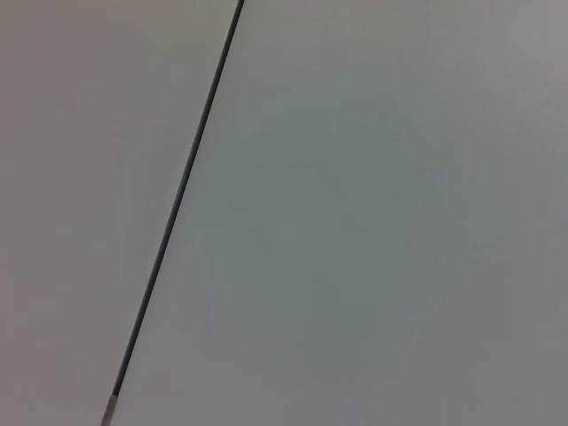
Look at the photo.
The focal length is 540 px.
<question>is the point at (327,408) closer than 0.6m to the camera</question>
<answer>Yep</answer>
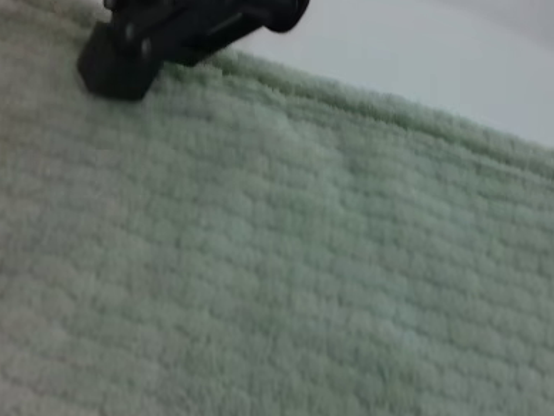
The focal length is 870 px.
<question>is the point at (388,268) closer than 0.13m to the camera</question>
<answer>Nope</answer>
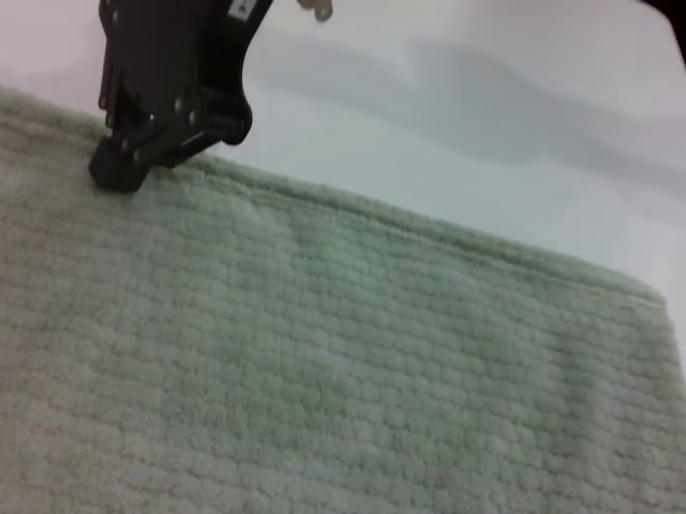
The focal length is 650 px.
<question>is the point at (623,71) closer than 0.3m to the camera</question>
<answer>Nope</answer>
